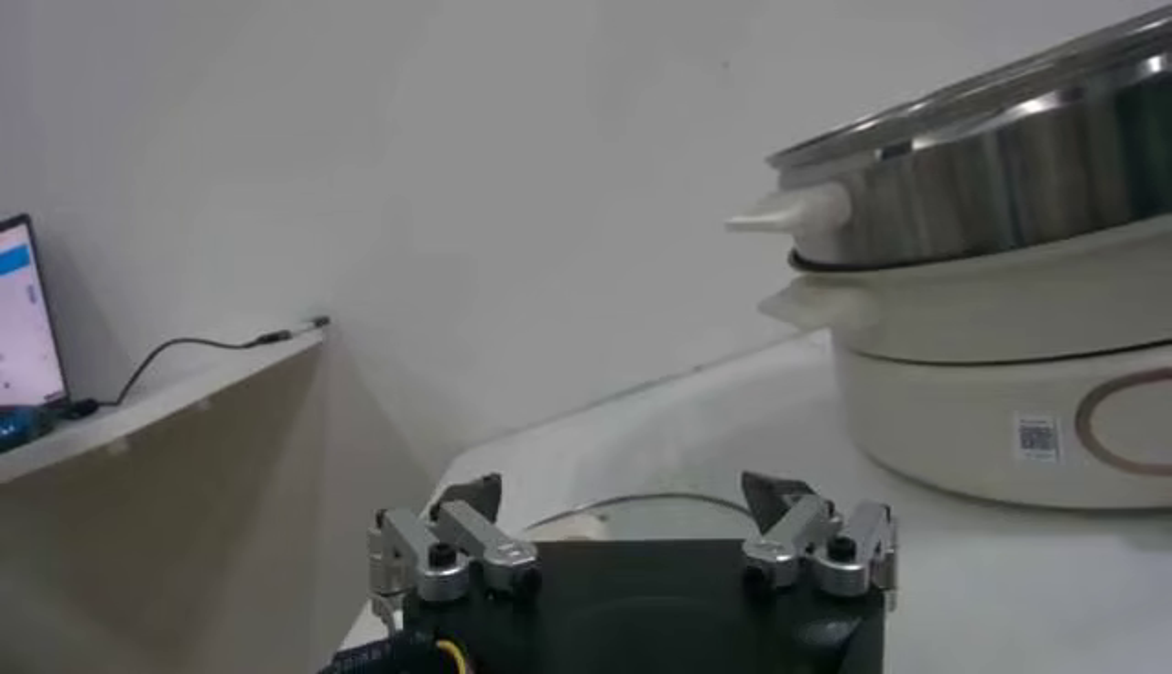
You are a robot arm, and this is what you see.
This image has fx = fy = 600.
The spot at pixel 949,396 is 7.1 cm above the table.
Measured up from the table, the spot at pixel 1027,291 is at 12.5 cm.
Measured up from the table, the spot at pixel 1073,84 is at 20.7 cm.
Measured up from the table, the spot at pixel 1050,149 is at 18.5 cm.
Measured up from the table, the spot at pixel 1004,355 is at 9.4 cm.
